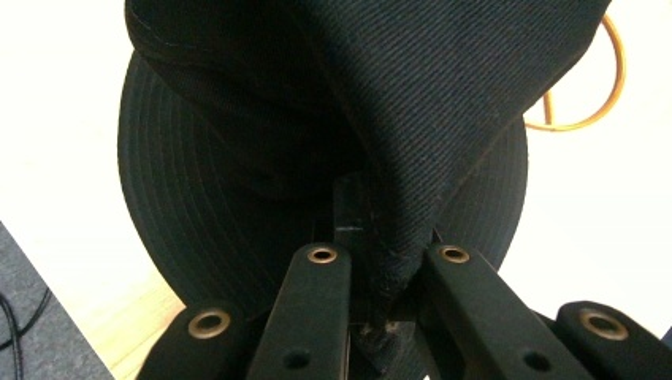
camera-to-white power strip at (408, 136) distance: not in view
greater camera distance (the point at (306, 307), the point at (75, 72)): the point at (75, 72)
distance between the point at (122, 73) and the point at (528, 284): 359 millimetres
